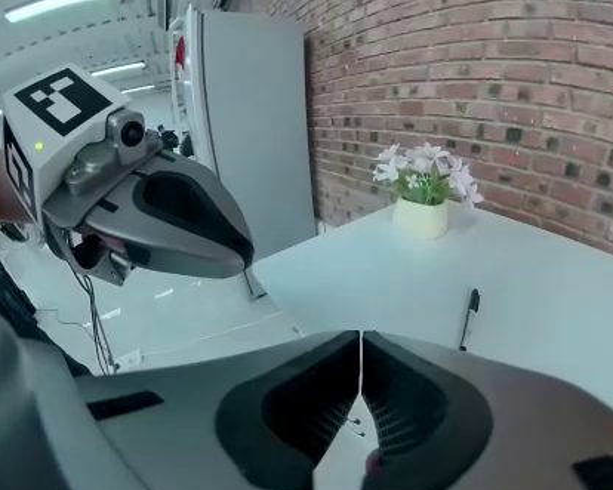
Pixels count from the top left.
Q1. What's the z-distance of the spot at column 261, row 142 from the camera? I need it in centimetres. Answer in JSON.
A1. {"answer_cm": 106.4}

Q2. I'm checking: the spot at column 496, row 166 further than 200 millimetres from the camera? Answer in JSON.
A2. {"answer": true}

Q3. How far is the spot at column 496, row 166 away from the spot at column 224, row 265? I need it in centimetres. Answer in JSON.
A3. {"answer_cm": 71.2}

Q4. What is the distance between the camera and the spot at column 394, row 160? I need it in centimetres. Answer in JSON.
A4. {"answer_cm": 42.1}

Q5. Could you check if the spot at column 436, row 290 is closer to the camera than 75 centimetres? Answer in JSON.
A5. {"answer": true}

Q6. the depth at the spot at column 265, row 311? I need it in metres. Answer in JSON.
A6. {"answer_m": 1.358}

